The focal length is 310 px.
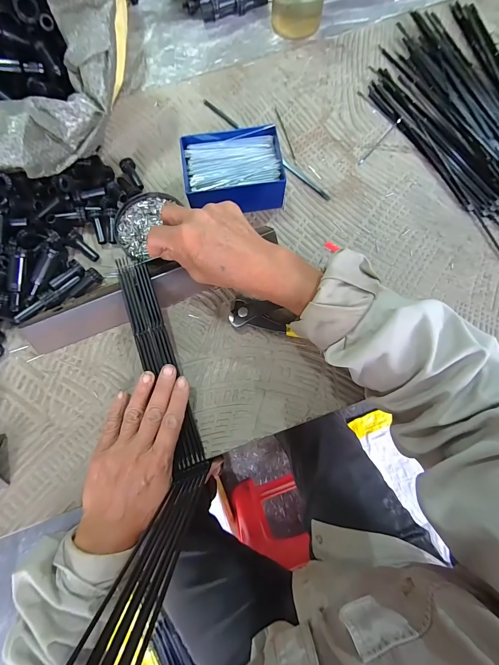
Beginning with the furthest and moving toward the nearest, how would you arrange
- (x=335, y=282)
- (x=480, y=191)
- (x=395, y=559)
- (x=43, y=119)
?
(x=395, y=559)
(x=480, y=191)
(x=43, y=119)
(x=335, y=282)

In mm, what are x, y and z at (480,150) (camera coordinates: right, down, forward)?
(282, -223, 374)

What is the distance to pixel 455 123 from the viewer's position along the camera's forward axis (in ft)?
1.279

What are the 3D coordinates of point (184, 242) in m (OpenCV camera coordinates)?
(-0.055, -0.076, 0.258)

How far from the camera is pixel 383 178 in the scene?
377mm

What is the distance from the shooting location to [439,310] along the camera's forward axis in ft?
0.829

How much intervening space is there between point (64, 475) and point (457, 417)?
1.163 ft

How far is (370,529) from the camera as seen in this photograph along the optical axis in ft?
1.452

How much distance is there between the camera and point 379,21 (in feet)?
1.443

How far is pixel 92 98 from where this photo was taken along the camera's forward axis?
12.27 inches

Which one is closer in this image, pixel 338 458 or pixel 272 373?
pixel 272 373

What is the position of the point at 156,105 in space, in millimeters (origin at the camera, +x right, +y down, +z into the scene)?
(-126, -305, 412)

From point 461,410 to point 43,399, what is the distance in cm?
38.3

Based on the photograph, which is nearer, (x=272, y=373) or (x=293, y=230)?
(x=272, y=373)

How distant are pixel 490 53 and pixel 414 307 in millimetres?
457

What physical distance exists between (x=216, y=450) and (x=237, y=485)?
0.821 meters

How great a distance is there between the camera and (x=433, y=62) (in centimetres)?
41.0

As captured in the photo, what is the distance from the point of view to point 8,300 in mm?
319

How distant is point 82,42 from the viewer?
0.963ft

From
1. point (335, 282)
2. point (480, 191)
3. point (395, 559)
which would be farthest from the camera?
point (395, 559)

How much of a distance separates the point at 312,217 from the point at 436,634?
1.238 ft

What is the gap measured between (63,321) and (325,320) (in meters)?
0.265

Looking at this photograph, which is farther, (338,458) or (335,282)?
(338,458)
